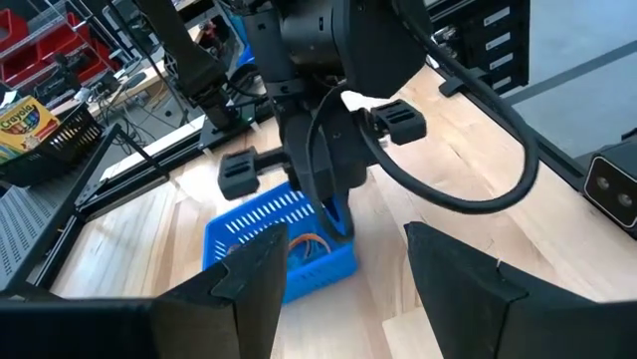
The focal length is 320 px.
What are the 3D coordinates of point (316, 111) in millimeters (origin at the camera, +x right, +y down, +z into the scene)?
(-4, -52, 236)

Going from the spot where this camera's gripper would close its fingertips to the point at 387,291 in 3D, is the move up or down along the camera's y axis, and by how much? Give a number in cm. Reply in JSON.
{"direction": "down", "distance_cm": 7.7}

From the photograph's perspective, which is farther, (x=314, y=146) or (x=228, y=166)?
(x=228, y=166)

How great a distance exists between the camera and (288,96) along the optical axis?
0.771 ft

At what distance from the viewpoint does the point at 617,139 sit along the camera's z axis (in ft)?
3.877

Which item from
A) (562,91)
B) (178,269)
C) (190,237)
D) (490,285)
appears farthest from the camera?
(562,91)

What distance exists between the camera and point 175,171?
0.641m

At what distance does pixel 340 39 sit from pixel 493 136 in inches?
10.42

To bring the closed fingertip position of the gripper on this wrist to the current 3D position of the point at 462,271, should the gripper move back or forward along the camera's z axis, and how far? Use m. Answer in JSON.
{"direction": "back", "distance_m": 0.037}

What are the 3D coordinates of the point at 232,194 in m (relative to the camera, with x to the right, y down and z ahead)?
(-0.072, 0.010, 0.262)

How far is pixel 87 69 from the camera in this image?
9.746 ft

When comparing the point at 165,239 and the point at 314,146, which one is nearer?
the point at 314,146

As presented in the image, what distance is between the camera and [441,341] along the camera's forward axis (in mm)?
85

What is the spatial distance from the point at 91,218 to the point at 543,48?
82.98 inches

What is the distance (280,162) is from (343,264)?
11.0 cm

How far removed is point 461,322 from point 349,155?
0.150m

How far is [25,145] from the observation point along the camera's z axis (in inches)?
17.61

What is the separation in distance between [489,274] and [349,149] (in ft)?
0.507

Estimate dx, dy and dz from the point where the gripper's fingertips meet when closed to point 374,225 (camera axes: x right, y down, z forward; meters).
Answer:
(0.046, 0.026, 0.229)

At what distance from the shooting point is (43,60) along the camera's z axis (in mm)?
3592

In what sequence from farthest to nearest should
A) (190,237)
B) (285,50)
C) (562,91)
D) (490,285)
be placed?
(562,91) → (190,237) → (285,50) → (490,285)

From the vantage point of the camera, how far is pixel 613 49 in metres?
1.479

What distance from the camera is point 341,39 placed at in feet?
0.512

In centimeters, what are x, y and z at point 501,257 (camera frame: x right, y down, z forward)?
(14.7, 6.1, 26.1)

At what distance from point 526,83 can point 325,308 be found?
0.626 metres

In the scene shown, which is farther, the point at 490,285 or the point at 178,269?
the point at 178,269

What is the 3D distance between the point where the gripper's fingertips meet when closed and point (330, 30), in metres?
0.107
